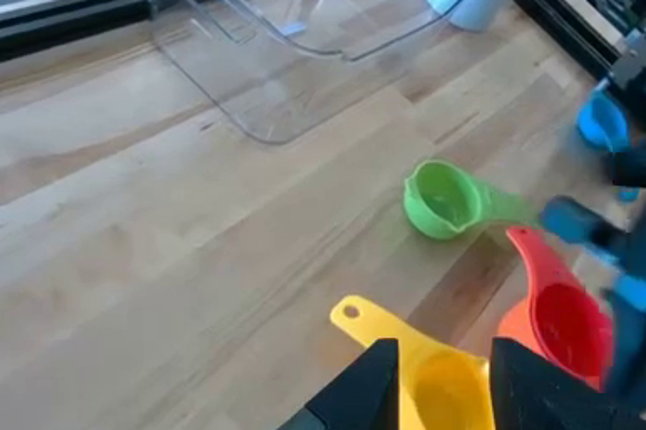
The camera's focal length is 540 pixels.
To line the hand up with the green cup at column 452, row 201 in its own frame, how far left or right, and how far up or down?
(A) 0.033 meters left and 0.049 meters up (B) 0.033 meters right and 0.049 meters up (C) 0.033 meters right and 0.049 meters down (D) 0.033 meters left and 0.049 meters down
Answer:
C
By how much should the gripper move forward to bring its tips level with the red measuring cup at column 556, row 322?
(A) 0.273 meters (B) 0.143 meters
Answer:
A
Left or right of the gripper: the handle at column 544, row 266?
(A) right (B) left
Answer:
A
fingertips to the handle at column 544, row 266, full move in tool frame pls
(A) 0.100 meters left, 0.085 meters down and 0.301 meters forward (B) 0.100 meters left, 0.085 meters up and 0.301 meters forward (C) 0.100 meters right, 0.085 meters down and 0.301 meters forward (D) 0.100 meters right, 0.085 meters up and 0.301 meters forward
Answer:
C
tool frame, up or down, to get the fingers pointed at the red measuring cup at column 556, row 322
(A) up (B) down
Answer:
B
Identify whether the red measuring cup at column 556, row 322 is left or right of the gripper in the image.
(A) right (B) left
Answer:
A
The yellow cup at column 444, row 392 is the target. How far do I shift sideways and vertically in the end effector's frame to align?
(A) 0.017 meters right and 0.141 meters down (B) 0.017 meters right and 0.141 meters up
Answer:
A
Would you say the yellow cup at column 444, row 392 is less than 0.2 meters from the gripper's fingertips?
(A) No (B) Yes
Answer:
A
